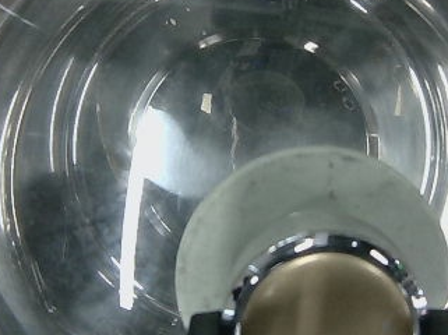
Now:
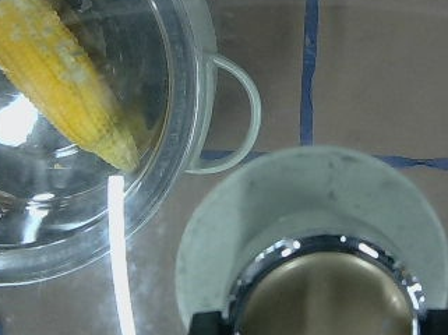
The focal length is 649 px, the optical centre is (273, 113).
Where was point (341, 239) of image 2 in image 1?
moved
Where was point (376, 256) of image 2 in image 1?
moved
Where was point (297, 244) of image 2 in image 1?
moved
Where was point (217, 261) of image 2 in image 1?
moved
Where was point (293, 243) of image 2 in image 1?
moved
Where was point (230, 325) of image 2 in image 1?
moved
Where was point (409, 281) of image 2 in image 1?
moved
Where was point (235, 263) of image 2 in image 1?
moved
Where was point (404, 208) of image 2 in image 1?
moved
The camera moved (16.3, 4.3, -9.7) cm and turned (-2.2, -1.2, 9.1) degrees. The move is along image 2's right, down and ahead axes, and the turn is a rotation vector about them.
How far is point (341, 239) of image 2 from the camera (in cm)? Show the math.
In image 1: it moved, so can't triangulate
Depth by eye ~ 13.9 cm
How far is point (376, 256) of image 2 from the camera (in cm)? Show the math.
In image 1: it moved, so can't triangulate
Depth by eye ~ 13.8 cm
